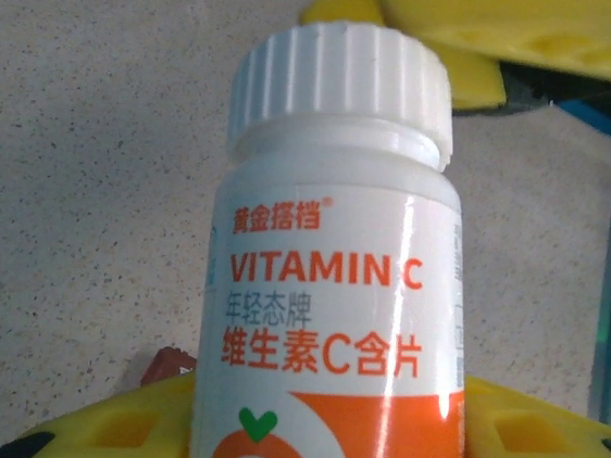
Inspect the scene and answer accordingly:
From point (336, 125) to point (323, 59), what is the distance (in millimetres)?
11

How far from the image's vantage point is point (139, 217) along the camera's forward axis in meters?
0.31

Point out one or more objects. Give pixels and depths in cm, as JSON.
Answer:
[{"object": "ribbed white cap", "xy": [338, 86], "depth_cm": 6.3}]

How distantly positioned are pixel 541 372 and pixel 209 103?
360 millimetres

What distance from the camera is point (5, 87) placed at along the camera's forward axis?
0.35m

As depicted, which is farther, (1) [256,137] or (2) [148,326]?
(2) [148,326]

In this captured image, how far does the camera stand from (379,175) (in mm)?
60

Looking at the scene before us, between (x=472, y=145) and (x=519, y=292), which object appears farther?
(x=472, y=145)

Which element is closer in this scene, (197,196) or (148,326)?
(148,326)

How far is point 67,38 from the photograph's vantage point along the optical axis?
1.291ft

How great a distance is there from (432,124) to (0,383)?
0.902 ft

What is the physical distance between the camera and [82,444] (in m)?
0.06

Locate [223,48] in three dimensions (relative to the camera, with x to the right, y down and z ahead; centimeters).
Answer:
(-8.4, -18.5, 43.8)

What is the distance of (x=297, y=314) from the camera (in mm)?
56

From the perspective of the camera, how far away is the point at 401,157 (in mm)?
64

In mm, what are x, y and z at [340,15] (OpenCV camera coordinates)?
(8, -48, 95)

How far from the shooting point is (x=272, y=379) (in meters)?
0.06
